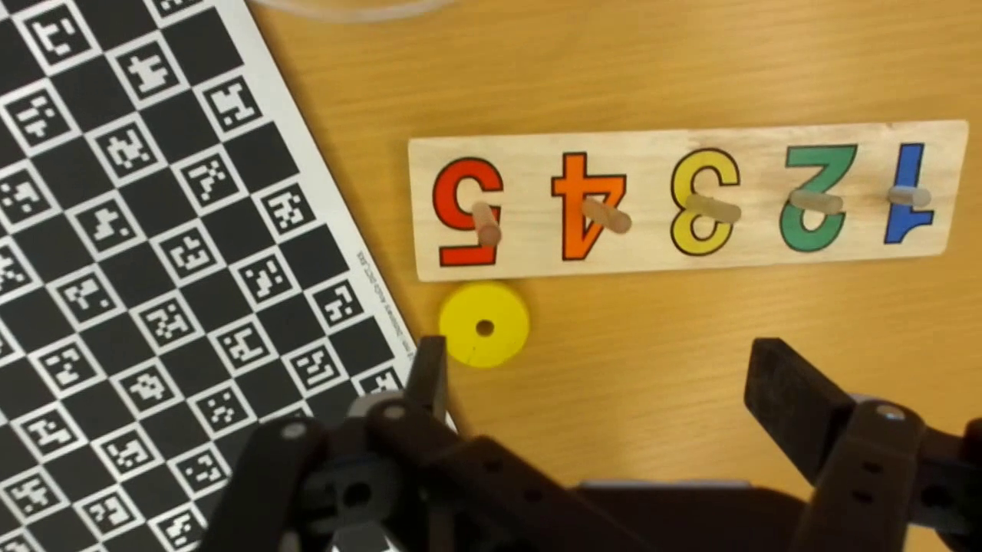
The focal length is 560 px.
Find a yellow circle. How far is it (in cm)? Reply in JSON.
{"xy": [491, 303], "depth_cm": 22.3}
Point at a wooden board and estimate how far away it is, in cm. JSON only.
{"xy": [537, 257], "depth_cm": 21.7}
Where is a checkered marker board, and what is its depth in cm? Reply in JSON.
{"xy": [169, 252], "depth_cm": 20.7}
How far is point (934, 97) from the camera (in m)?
0.224
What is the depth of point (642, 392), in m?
0.251
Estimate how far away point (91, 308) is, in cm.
20.8
